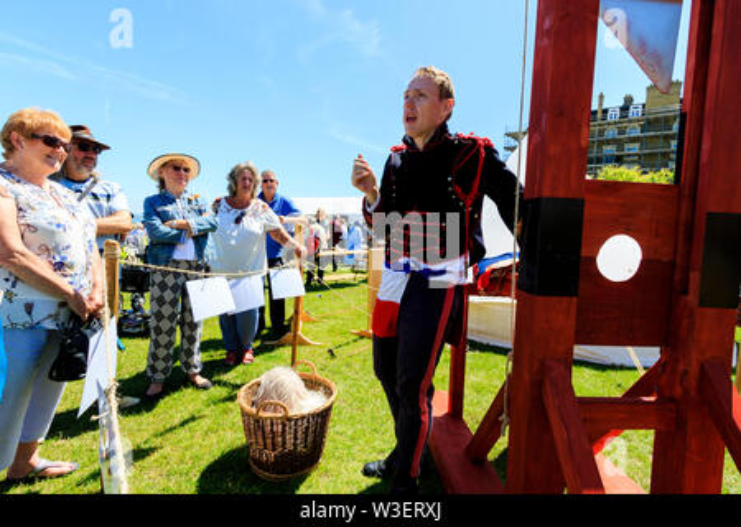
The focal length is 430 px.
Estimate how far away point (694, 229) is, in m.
1.265
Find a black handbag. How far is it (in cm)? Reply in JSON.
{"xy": [71, 353], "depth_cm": 163.6}
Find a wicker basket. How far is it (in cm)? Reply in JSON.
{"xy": [285, 430], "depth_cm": 181.4}
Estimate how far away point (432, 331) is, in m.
1.535
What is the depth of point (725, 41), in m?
1.165
